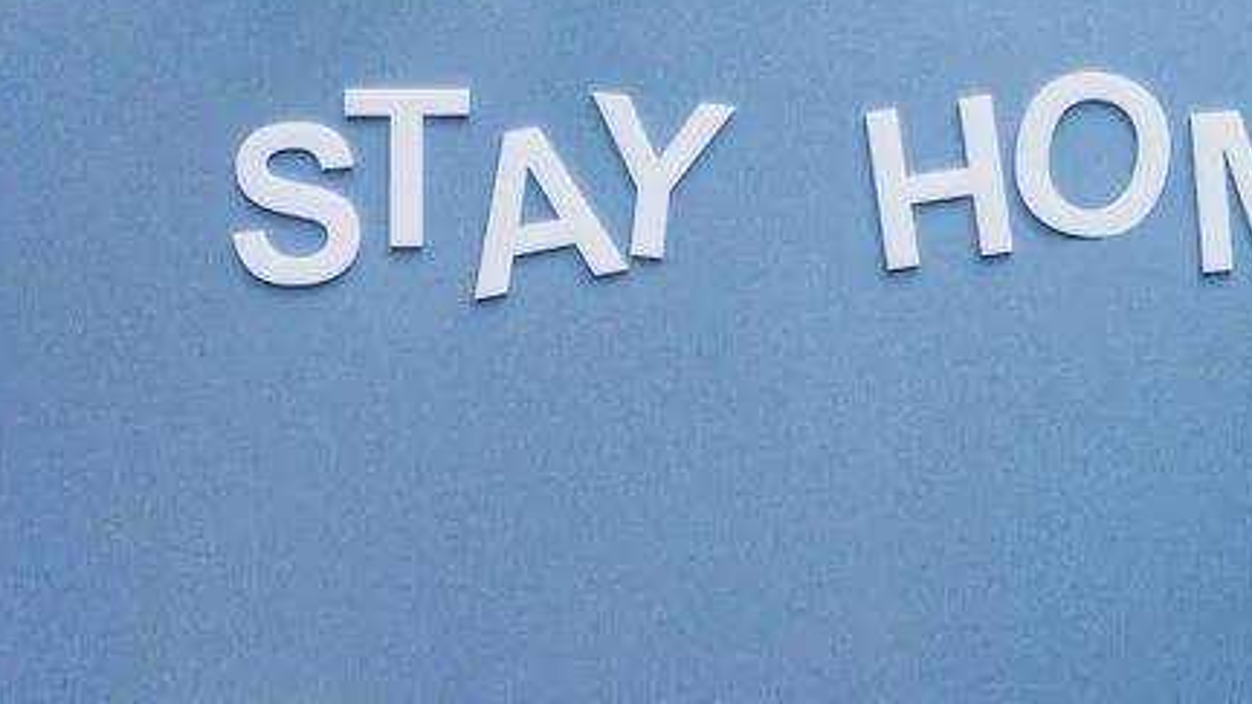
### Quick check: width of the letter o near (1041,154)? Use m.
0.06

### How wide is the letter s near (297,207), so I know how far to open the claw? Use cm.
5

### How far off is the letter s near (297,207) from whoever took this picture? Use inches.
38

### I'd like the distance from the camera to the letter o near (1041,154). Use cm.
97

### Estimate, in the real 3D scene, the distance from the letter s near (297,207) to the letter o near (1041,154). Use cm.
28

